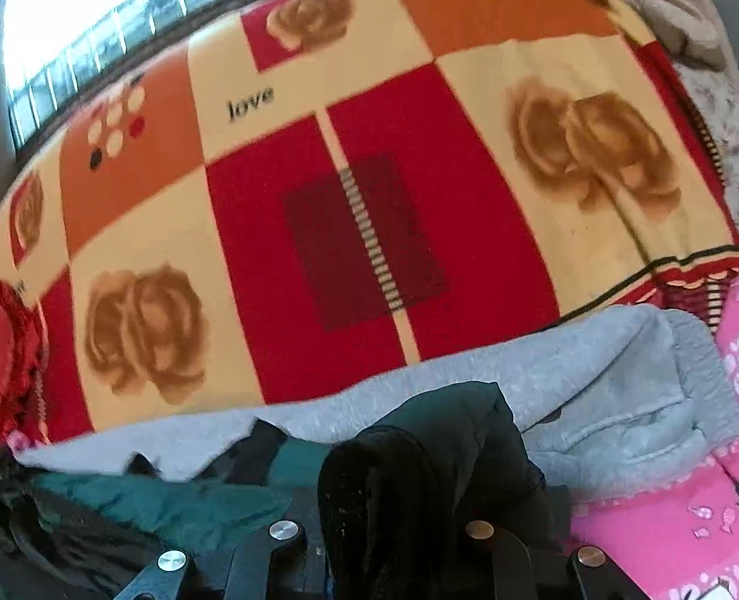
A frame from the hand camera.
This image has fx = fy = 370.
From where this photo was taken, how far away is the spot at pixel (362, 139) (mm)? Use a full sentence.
The camera is separated from the spot at pixel (362, 139) by 324 mm.
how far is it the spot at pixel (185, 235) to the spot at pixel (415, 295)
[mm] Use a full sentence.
The distance of the spot at pixel (185, 235) from the spot at pixel (415, 295) is about 239 mm.
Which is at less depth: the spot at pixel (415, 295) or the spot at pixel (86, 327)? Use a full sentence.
Looking at the spot at pixel (415, 295) and the spot at pixel (86, 327), the camera sits closer to the spot at pixel (415, 295).
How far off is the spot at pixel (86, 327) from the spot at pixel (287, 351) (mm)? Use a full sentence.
The actual distance between the spot at pixel (287, 351) and the spot at pixel (86, 327) is close to 287 mm.
